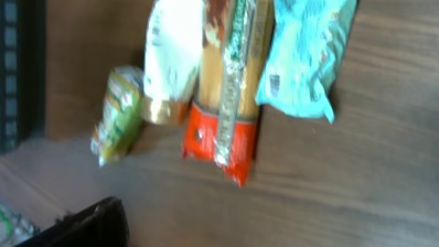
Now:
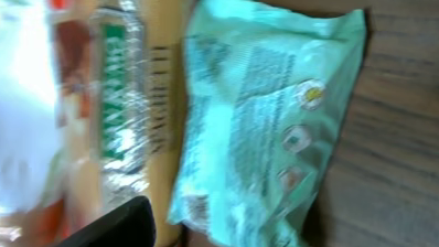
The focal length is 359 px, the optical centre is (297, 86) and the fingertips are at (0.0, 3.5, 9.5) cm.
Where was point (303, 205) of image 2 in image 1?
[328, 76]
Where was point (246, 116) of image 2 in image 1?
[303, 27]
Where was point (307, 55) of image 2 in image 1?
out of view
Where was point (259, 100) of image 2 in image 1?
[310, 19]
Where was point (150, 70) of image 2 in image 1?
[256, 12]
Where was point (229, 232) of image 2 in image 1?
[291, 88]
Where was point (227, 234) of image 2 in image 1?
[290, 90]
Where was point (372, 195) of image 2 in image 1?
[363, 73]
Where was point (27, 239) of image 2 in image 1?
[171, 118]
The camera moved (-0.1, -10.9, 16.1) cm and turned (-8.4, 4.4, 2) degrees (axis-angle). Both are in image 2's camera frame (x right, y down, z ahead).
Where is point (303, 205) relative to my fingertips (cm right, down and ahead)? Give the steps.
Match in image 1: (328, 76)
Lens distortion: small
Corrected for the turn = (328, 76) rotated by (8.4, -4.4, -2) degrees = (299, 22)
Shift in y = 22 - 205 = -183 px
Pixels from centre = 22 - 86 = -64 px
Depth = (focal length * move down - pixels from centre * move ahead) / shift = (359 * (-10.9) - (-64) * 16.1) / (-183) = (-3913.1 - (-1030.4)) / (-183) = -2882.7 / (-183) = 15.8 cm
Right of the camera = (x - centre x) * depth / focal length = (303 - 297) * 15.8 / 359 = 0.3 cm
Down from the camera = (y - centre y) * depth / focal length = (205 - 86) * 15.8 / 359 = 5.2 cm
Offset = (right, down, depth) - fingertips = (0.3, 5.2, 15.8) - (0.0, 3.5, 9.5) = (0.3, 1.7, 6.3) cm
Is that point where the fingertips would close? no
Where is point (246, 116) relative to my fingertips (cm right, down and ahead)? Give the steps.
Match in image 1: (303, 27)
Lens distortion: small
Corrected for the turn = (303, 27) rotated by (8.4, -4.4, -2) degrees = (272, -29)
Shift in y = -29 - 116 = -145 px
Pixels from centre = -29 - 86 = -115 px
Depth = (focal length * move down - pixels from centre * move ahead) / shift = (359 * (-10.9) - (-115) * 16.1) / (-145) = (-3913.1 - (-1851.5)) / (-145) = -2061.6 / (-145) = 14.2 cm
Right of the camera = (x - centre x) * depth / focal length = (246 - 297) * 14.2 / 359 = -2.0 cm
Down from the camera = (y - centre y) * depth / focal length = (116 - 86) * 14.2 / 359 = 1.2 cm
Offset = (right, down, depth) - fingertips = (-2.0, 1.2, 14.2) - (0.0, 3.5, 9.5) = (-2.0, -2.3, 4.7) cm
Is that point where the fingertips would close? no
